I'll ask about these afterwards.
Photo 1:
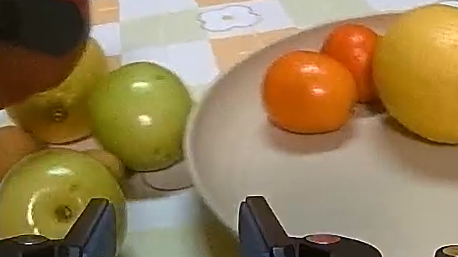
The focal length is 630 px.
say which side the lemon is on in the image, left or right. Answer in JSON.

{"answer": "right"}

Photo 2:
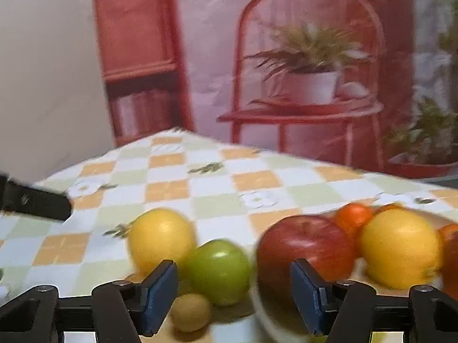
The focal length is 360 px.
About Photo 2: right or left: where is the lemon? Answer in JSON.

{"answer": "right"}

